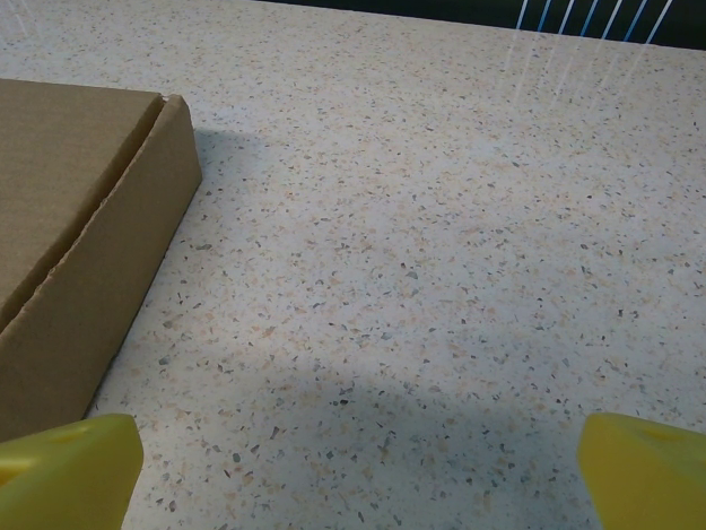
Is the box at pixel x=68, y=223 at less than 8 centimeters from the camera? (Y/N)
N
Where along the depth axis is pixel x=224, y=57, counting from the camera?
33.2 centimeters
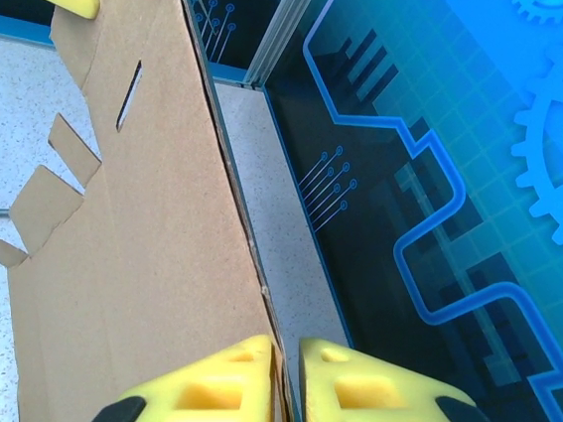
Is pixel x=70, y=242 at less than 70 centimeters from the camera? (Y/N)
Y
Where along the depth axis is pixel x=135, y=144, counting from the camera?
19.2 centimeters
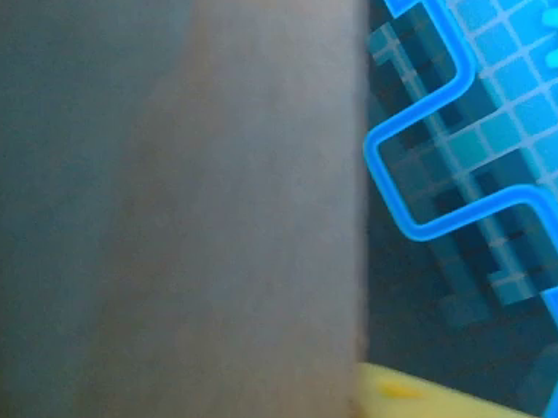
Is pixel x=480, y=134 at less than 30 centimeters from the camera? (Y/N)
N
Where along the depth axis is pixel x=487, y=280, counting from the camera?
58.2 centimeters
